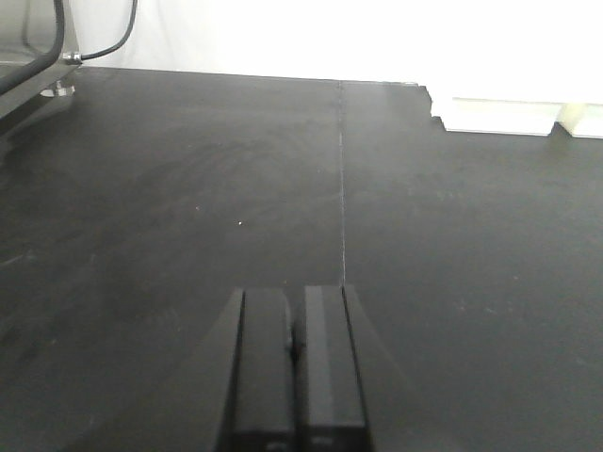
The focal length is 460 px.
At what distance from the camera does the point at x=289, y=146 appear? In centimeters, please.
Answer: 56.0 cm.
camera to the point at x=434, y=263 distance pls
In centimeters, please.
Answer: 37.9 cm.
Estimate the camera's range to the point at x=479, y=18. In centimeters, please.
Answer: 72.2 cm.
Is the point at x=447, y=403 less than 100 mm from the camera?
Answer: No.
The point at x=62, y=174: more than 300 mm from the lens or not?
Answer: Yes.
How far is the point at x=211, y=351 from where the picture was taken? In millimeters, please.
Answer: 88 mm.
